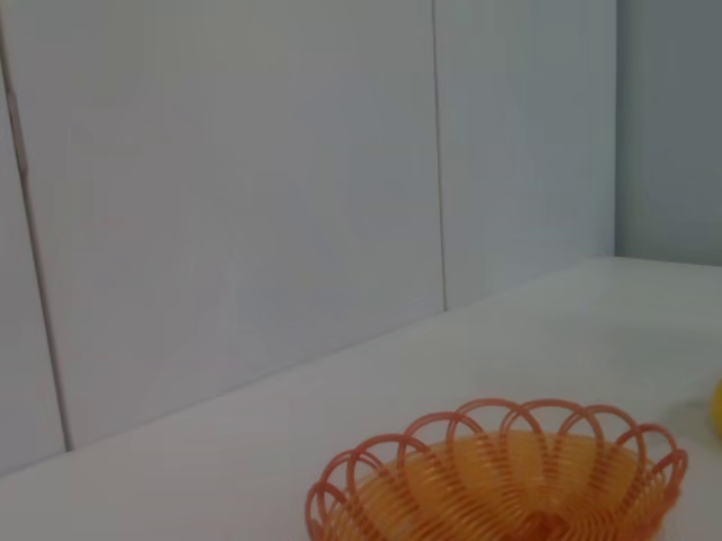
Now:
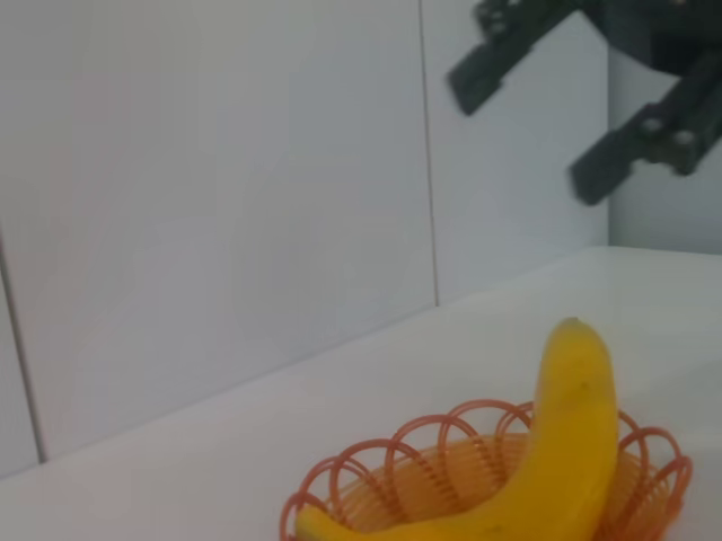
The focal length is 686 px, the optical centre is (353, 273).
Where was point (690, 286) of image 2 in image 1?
[692, 294]
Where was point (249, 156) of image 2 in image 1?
[266, 165]
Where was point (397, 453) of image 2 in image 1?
[409, 448]
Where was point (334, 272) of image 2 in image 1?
[345, 277]
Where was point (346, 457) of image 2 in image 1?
[362, 450]
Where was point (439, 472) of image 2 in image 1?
[447, 466]
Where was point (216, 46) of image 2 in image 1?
[235, 61]
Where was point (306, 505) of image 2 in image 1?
[326, 494]
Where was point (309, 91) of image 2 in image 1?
[323, 104]
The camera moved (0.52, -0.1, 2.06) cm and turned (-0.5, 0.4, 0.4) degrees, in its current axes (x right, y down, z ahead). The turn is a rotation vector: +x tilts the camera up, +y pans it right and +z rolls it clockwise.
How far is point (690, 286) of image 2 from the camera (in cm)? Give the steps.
Match in image 1: (692, 294)
Lens distortion: small
Corrected for the turn = (692, 294) rotated by (0.5, -0.4, -0.4) degrees = (686, 286)
Disparity in x = 686 − 690 = -4 px, too small to triangulate
Estimated depth ≈ 70.4 cm
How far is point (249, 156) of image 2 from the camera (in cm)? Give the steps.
Match in image 1: (266, 165)
Lens distortion: small
Corrected for the turn = (266, 165) rotated by (0.5, -0.4, -0.4) degrees = (260, 159)
Disparity in x = 260 − 249 = 11 px
Pixels from centre = 260 − 353 = -93 px
Depth = (focal length × move right − pixels from centre × move ahead) / disparity = (686 × 0.52 − (-93) × 2.06) / 11 = (356.72 − (-191.58)) / 11 = 548.3 / 11 = 49.8 cm
